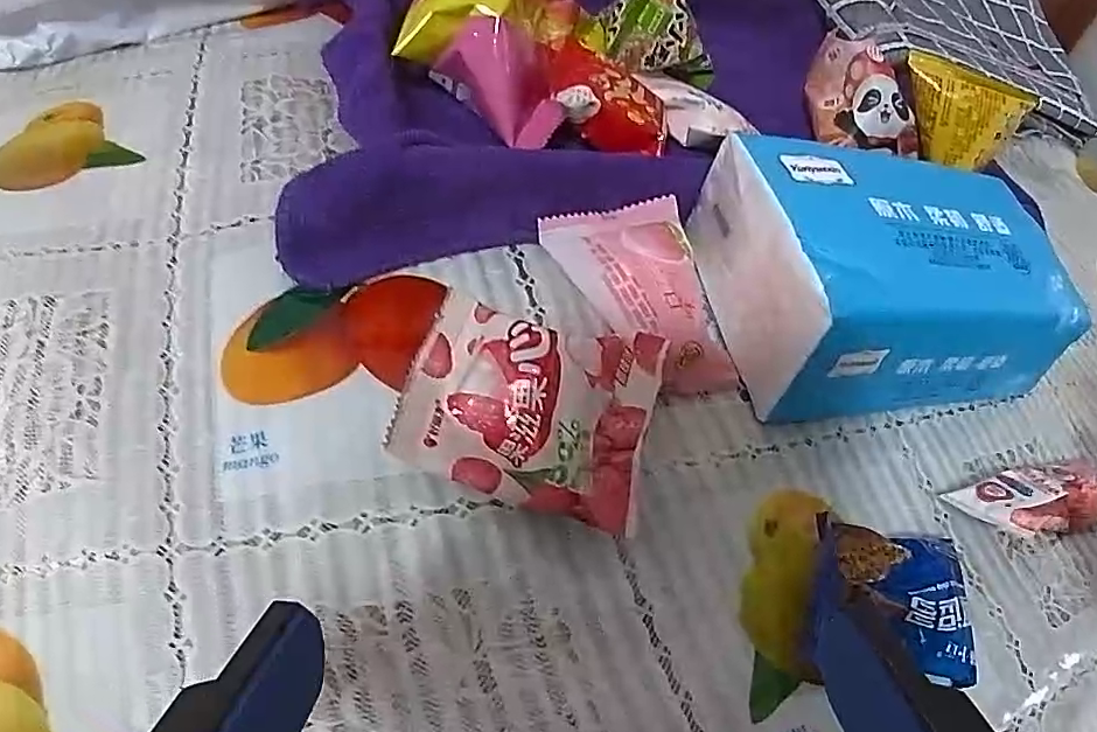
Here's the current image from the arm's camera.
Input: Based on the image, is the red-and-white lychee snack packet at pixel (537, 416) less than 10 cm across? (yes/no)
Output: yes
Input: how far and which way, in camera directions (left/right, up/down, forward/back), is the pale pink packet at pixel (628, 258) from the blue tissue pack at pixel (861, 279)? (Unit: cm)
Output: left by 7.0 cm, up by 1.1 cm and forward by 3.1 cm
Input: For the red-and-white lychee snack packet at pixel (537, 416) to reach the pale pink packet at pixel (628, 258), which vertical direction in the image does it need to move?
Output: up
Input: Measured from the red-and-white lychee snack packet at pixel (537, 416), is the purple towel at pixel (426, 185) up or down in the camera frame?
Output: up
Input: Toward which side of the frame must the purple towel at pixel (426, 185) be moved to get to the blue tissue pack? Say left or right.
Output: right
